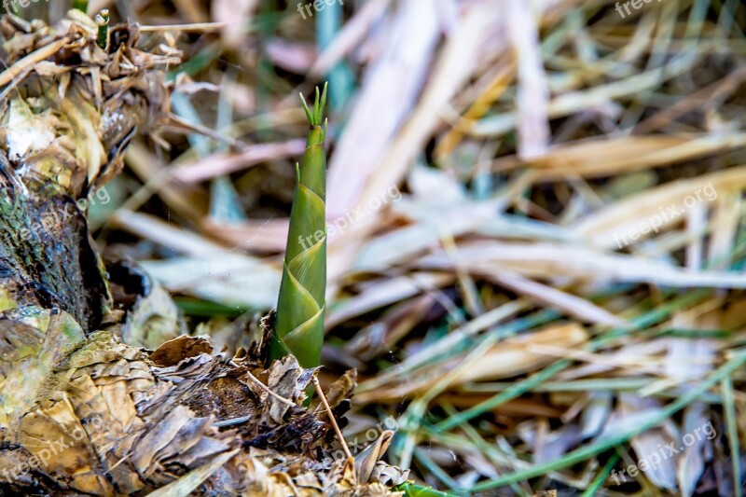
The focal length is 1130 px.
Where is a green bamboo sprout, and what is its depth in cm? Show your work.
Position in the image: (306, 252)
Edge pixels: (300, 364), (317, 89)
Size in pixels = √((317 − 300)² + (364 − 89)²) = 276 px
Physical size ≈ 19.0 cm
Distance from the camera = focal length × physical size / size in pixels = 1130 × 19.0 / 276 = 77.8 cm
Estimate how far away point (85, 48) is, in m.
0.817
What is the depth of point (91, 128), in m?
0.831
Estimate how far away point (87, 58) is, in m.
0.818
